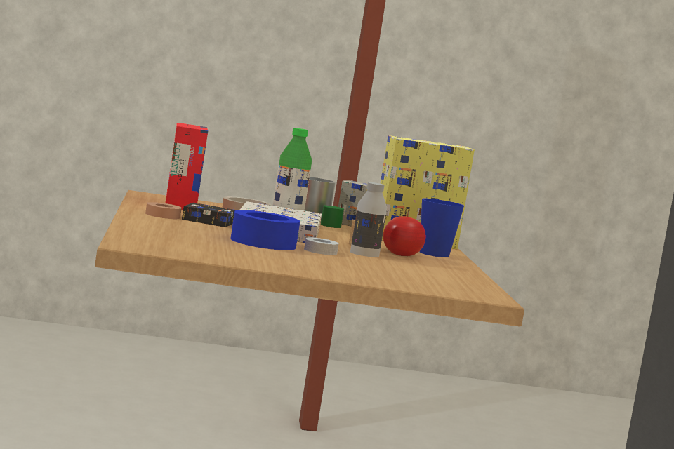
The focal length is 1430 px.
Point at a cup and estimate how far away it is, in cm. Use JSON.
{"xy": [439, 226], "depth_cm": 265.5}
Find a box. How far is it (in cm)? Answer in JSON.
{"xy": [186, 165], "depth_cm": 274.2}
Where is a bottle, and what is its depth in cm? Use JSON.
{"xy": [369, 222], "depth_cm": 252.2}
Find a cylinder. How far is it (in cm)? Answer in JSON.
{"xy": [332, 216], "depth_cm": 284.8}
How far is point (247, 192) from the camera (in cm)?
531.4
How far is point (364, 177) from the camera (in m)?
5.351
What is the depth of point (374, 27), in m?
4.241
